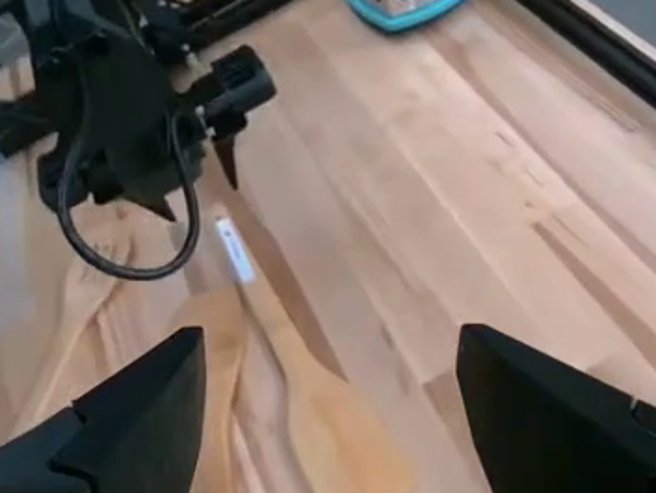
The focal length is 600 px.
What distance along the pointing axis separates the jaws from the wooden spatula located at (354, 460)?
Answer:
Estimated 9.4 in.
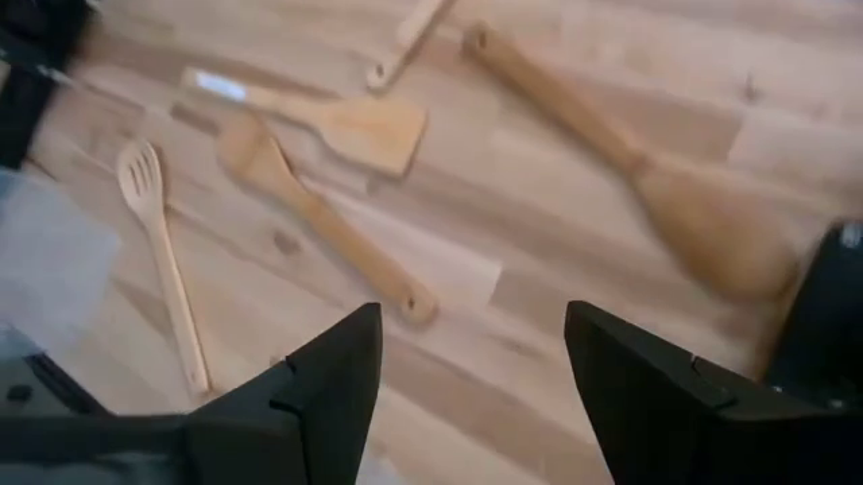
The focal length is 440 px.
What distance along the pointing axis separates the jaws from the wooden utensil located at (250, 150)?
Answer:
Estimated 14.0 in.
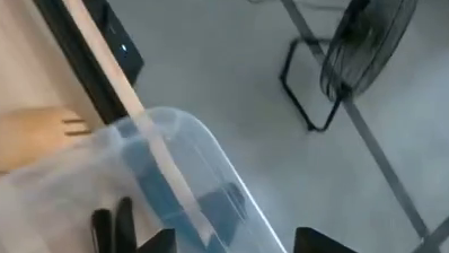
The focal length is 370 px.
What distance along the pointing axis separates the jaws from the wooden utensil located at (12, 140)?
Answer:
Estimated 8.0 in.
